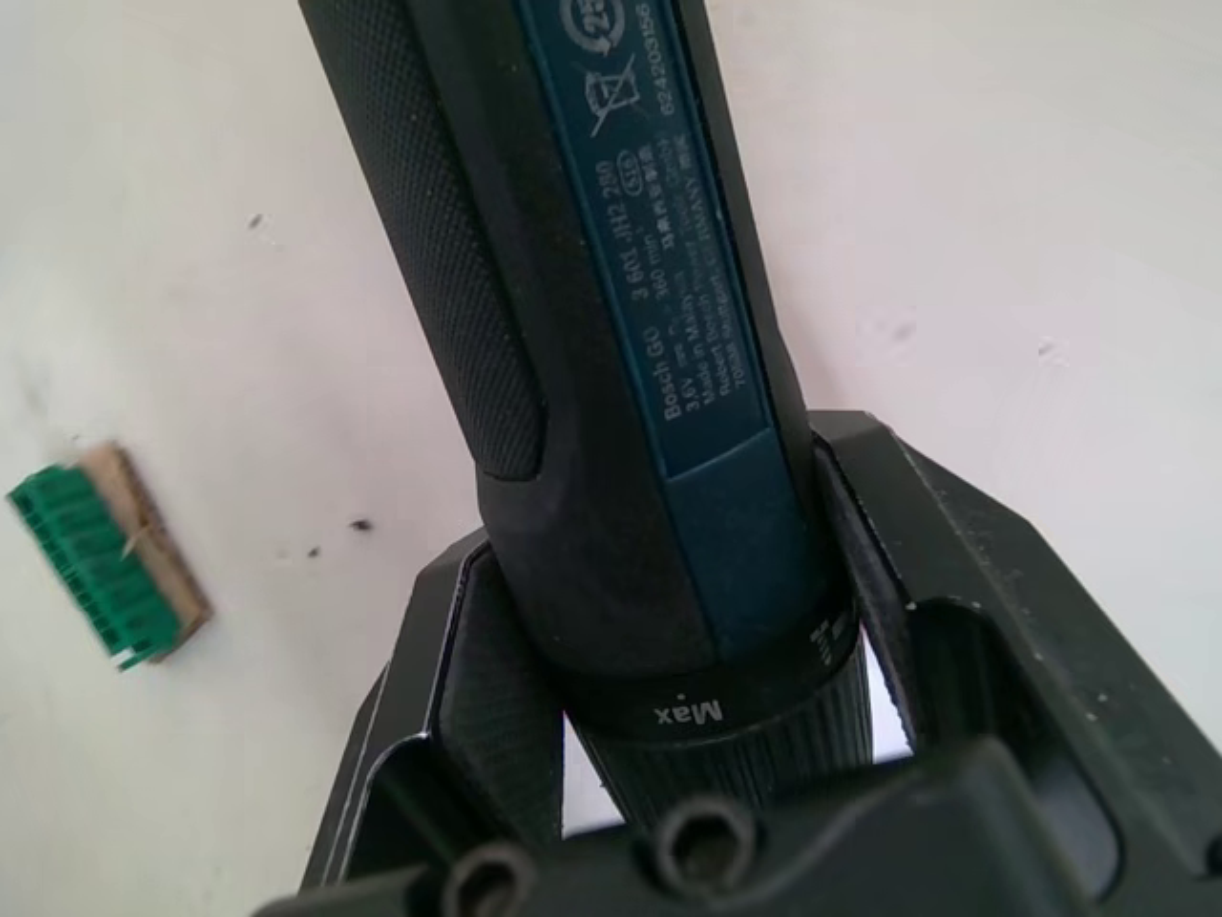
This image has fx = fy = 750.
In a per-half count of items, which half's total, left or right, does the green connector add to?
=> left
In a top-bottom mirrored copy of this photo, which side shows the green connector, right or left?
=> left
